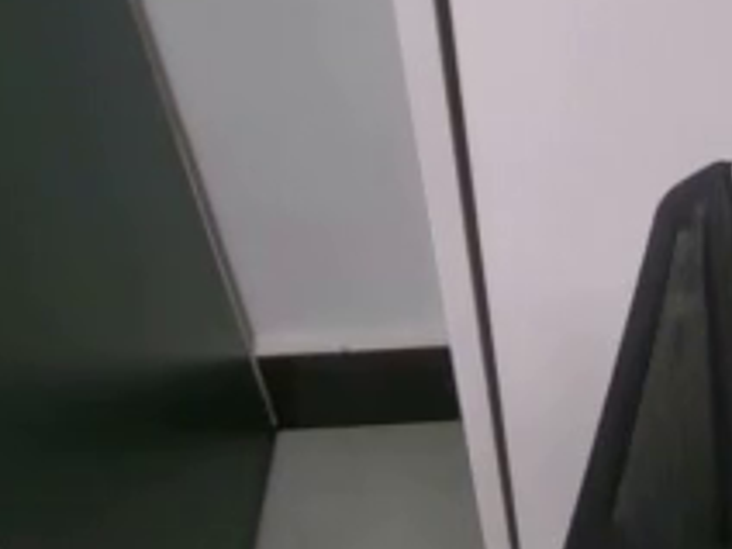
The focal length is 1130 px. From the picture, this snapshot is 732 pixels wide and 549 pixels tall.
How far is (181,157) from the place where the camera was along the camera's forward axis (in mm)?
670

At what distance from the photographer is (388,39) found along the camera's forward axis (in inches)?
24.05

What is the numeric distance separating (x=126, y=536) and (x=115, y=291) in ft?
0.380

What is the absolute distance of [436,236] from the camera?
0.320 metres

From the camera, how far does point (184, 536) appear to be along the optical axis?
659mm

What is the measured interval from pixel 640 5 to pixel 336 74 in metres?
0.384

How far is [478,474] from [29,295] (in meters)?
0.203

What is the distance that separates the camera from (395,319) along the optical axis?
2.524 feet

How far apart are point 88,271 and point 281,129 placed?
0.527 feet

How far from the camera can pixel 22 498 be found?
0.487 metres

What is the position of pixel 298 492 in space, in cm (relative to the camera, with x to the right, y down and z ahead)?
(-4.2, 14.8, 81.0)

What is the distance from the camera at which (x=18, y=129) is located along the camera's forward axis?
49.4cm

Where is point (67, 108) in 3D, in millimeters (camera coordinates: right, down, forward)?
(-125, -72, 536)

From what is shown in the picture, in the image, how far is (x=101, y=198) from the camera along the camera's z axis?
565mm

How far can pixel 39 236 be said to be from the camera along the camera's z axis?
0.509 metres

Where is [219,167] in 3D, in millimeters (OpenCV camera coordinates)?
(-81, -62, 693)
